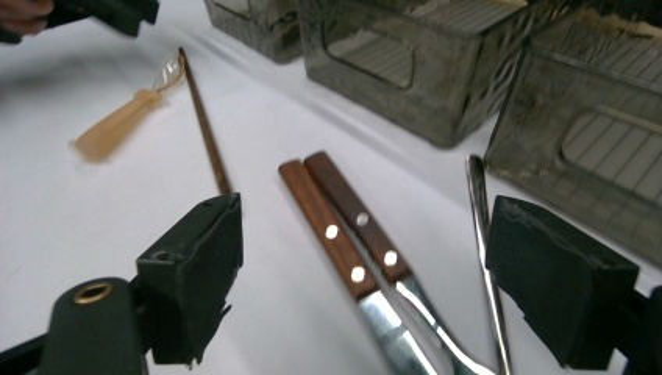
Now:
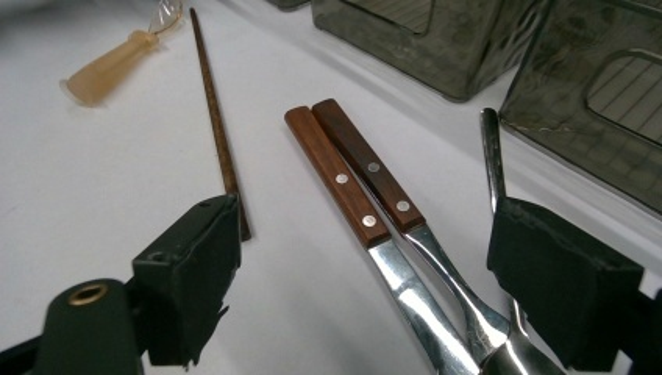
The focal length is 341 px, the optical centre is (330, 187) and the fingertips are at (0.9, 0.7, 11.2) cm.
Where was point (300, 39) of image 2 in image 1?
[294, 91]
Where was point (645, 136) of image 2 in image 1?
[621, 184]
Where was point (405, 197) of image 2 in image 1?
[393, 247]
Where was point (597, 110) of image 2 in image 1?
[573, 158]
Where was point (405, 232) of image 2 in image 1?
[393, 284]
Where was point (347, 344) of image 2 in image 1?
out of view
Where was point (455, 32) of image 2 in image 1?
[435, 84]
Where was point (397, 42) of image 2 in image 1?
[384, 94]
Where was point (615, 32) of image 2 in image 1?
[578, 91]
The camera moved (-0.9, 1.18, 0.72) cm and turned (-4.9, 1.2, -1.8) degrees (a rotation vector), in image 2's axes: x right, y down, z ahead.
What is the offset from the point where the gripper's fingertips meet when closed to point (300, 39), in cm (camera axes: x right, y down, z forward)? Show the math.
In image 1: (294, 91)
Lens distortion: small
With the camera's turn undone = (294, 91) rotated by (4.9, -1.2, 1.8) degrees = (289, 57)
Shift in y = 57 - 39 = 18 px
Pixels from centre = 57 - 187 = -130 px
Depth = (focal length * move down - pixels from centre * move ahead) / shift = (341 * 1.18 - (-130) * 0.72) / 18 = (402.38 - (-93.6)) / 18 = 495.98 / 18 = 27.6 cm
Right of the camera = (x - centre x) * depth / focal length = (300 - 330) * 27.6 / 341 = -2.4 cm
Down from the camera = (y - centre y) * depth / focal length = (39 - 187) * 27.6 / 341 = -12.0 cm
Offset = (right, down, depth) - fingertips = (-2.4, -12.0, 27.6) - (0.9, 0.7, 11.2) = (-3.3, -12.7, 16.4) cm
If I closed now, would that point be between the fingertips? no
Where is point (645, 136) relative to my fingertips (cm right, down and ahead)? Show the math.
In image 1: (621, 184)
Lens distortion: small
With the camera's turn undone = (621, 184) rotated by (4.9, -1.2, 1.8) degrees = (610, 164)
Shift in x = 610 - 645 = -35 px
Pixels from centre = 610 - 330 = 280 px
Depth = (focal length * move right - pixels from centre * move ahead) / shift = (341 * (-0.9) - 280 * 0.72) / (-35) = (-306.9 - 201.6) / (-35) = -508.5 / (-35) = 14.5 cm
Right of the camera = (x - centre x) * depth / focal length = (645 - 330) * 14.5 / 341 = 13.4 cm
Down from the camera = (y - centre y) * depth / focal length = (136 - 187) * 14.5 / 341 = -2.2 cm
Offset = (right, down, depth) - fingertips = (13.4, -2.2, 14.5) - (0.9, 0.7, 11.2) = (12.5, -2.9, 3.3) cm
If I closed now, would that point be between the fingertips? no
